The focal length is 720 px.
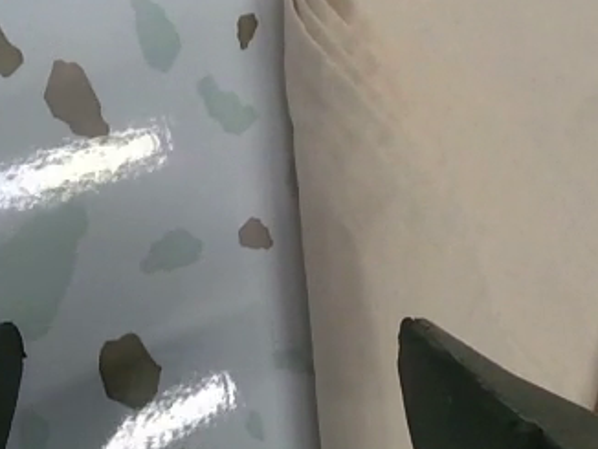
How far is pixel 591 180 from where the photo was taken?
284mm

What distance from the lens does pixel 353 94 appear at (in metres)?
0.18

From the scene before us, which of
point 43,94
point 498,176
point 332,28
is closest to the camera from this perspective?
point 43,94

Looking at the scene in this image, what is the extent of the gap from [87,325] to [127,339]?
1.1 cm

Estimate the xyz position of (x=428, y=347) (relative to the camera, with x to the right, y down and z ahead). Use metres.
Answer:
(0.023, 0.022, 0.132)

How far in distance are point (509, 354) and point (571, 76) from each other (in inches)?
4.26

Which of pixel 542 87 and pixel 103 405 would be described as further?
pixel 542 87

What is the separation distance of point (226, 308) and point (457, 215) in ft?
0.29

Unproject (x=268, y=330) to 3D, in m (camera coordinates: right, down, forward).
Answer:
(-0.008, 0.028, 0.192)

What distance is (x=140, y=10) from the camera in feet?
0.56

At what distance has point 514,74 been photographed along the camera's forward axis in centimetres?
25.6

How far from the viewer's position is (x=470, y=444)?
0.11 meters

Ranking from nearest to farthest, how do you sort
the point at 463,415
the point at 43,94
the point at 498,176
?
the point at 463,415 → the point at 43,94 → the point at 498,176

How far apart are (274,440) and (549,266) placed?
0.430 ft

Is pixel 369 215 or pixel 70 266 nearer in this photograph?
pixel 70 266

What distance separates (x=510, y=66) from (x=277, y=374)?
13.9cm

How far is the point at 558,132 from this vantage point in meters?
0.27

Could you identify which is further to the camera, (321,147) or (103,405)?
(321,147)

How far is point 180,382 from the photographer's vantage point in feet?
0.57

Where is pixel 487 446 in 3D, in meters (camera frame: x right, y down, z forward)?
(0.026, 0.031, 0.102)

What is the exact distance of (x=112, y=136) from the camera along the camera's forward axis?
165mm

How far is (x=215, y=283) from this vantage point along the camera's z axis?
182 mm

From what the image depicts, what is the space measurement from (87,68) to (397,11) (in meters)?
0.10
